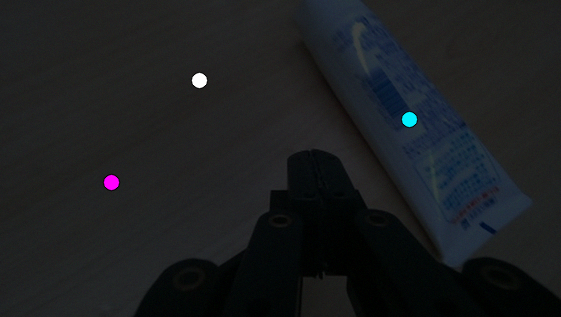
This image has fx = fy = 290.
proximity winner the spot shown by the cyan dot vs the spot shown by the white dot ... The spot shown by the cyan dot.
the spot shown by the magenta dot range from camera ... 14.0 cm.
